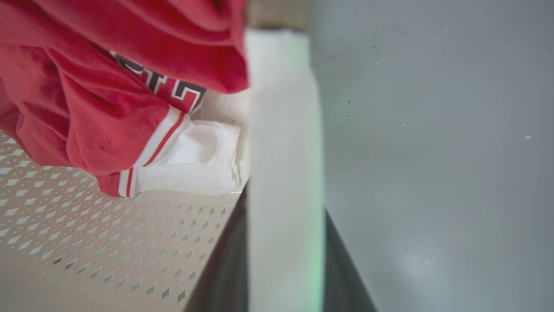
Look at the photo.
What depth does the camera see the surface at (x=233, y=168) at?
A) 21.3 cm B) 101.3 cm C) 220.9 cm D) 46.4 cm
A) 21.3 cm
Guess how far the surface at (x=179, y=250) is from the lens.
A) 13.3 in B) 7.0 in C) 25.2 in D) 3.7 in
B) 7.0 in
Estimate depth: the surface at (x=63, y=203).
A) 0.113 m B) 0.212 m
B) 0.212 m
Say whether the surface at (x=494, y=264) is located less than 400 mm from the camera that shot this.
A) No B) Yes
B) Yes
